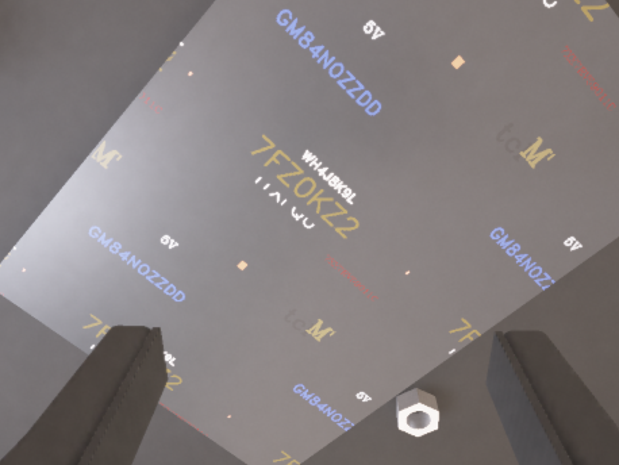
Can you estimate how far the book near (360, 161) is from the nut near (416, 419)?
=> ~120mm
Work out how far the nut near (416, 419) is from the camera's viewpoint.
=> That's 209mm.
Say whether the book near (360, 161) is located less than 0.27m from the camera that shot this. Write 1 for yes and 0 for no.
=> 1
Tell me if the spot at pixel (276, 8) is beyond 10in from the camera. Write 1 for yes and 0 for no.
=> 0
